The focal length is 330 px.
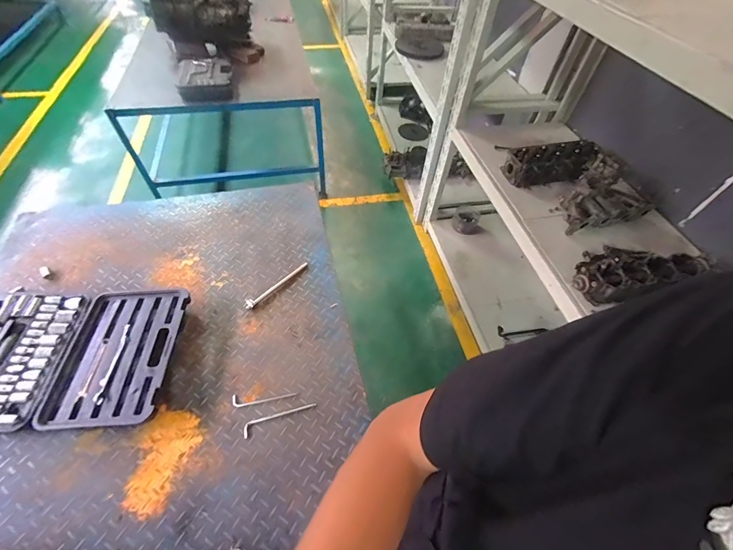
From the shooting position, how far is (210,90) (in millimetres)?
1751

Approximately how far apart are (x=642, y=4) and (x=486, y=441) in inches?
50.92

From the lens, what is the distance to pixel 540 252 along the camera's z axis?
3.825ft

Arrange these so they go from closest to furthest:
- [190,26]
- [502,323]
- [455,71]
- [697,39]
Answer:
[697,39] < [455,71] < [502,323] < [190,26]

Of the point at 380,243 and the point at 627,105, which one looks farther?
the point at 380,243

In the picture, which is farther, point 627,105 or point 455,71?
point 455,71

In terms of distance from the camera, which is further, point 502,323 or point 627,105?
point 502,323

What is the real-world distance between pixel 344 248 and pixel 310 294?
1.03 m

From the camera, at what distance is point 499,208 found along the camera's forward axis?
1.33 meters

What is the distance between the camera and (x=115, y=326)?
37.97 inches

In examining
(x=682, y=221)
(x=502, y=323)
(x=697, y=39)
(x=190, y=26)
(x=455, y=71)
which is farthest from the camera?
(x=190, y=26)

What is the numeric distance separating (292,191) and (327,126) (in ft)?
4.96

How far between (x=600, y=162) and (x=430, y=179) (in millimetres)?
961

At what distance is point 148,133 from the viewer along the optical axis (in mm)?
2072

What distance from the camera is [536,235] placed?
1197 mm

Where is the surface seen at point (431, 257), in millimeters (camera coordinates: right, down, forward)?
(404, -109, 2053)

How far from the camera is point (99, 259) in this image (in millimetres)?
1133

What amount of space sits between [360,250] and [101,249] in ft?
4.23

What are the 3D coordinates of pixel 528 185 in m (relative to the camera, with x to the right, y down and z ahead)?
(0.667, -0.371, 1.365)

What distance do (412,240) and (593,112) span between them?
1.12 meters

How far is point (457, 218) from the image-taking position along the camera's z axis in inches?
82.89

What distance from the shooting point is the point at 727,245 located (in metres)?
1.12

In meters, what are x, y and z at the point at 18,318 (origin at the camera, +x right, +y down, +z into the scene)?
(-0.999, 0.124, 0.950)
